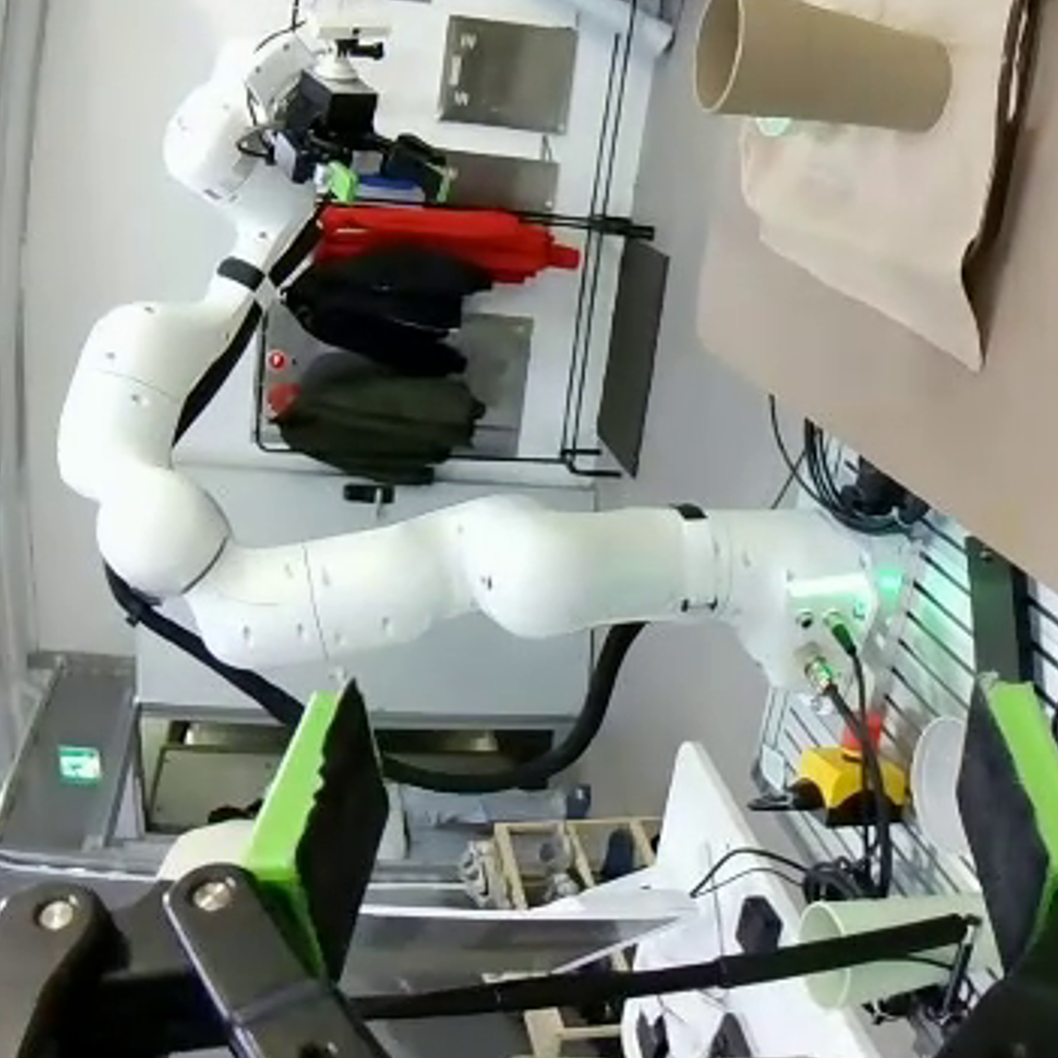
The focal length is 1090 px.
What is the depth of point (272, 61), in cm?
96.7
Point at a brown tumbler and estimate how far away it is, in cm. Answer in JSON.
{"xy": [776, 55], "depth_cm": 64.2}
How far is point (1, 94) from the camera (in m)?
3.369
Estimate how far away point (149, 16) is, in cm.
367.6
